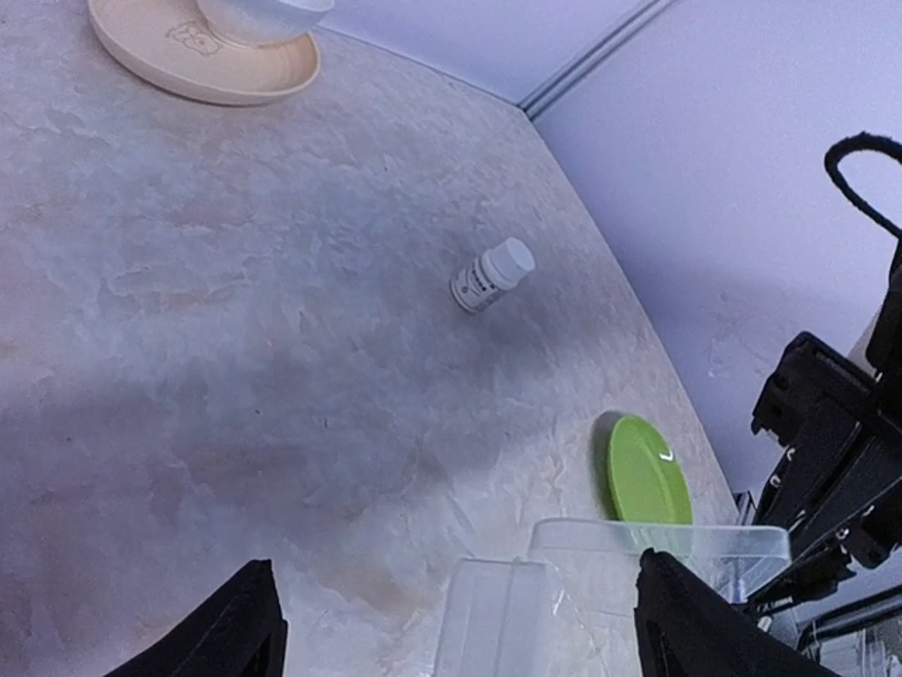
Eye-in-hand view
How far in the gripper's pointing direction does the white bowl near column 245, row 21 lie beyond the fingertips?
Answer:
30.1cm.
What's the straight-line gap from fingertip to the small white bottle near column 493, row 274?
Answer:
27.2cm.
Relative to the gripper, how far over to the left or right is the white bowl near column 245, row 21?
Answer:
Left: 15.1cm.
